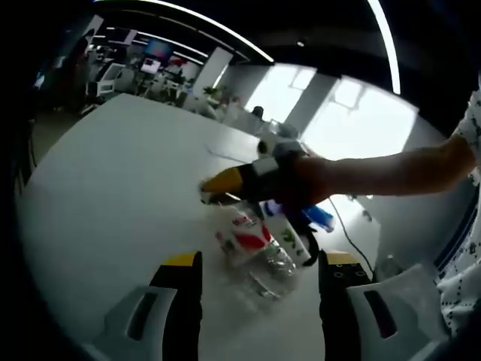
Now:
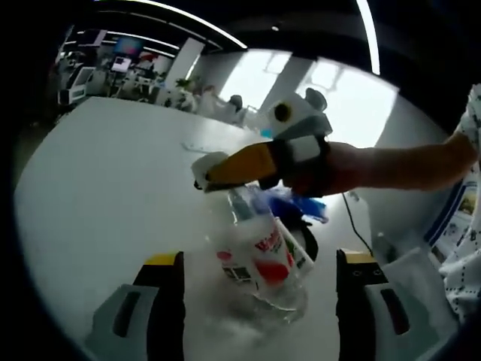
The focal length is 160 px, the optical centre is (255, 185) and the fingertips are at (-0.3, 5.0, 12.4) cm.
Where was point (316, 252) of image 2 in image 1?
[317, 255]
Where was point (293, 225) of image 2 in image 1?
[301, 230]
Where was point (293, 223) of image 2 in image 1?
[301, 229]
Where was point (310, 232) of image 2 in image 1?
[314, 238]
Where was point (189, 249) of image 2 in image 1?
[205, 248]
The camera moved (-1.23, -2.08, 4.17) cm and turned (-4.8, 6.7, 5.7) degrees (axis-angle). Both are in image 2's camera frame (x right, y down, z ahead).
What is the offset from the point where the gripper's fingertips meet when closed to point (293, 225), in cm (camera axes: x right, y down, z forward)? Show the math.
Match in image 1: (301, 230)
Lens distortion: small
With the camera's turn undone = (301, 230) rotated by (4.8, -6.7, -5.7) degrees = (284, 211)
Parallax in y = 211 − 225 = -14 px
Pixels from centre = 211 − 185 = 26 px
Depth = (focal length × move down − pixels from centre × move ahead) / parallax = (160 × (-2.08) − 26 × 4.17) / (-14) = (-332.8 − 108.42) / (-14) = -441.22 / (-14) = 31.5 cm
Right of the camera ≈ 7.7 cm
Down from the camera ≈ 8.2 cm
Offset = (right, down, depth) − fingertips = (7.7, 8.2, 31.5) − (-0.3, 5.0, 12.4) = (8.0, 3.2, 19.1) cm
Between the fingers? no
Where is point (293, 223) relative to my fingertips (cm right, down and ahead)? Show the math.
Match in image 1: (301, 229)
Lens distortion: small
With the camera's turn undone = (301, 229) rotated by (4.8, -6.7, -5.7) degrees = (284, 210)
Parallax in y = 210 − 223 = -13 px
Pixels from centre = 210 − 185 = 25 px
Depth = (focal length × move down − pixels from centre × move ahead) / parallax = (160 × (-2.08) − 25 × 4.17) / (-13) = (-332.8 − 104.25) / (-13) = -437.05 / (-13) = 33.6 cm
Right of the camera ≈ 8.2 cm
Down from the camera ≈ 8.4 cm
Offset = (right, down, depth) − fingertips = (8.2, 8.4, 33.6) − (-0.3, 5.0, 12.4) = (8.5, 3.4, 21.2) cm
Between the fingers? no
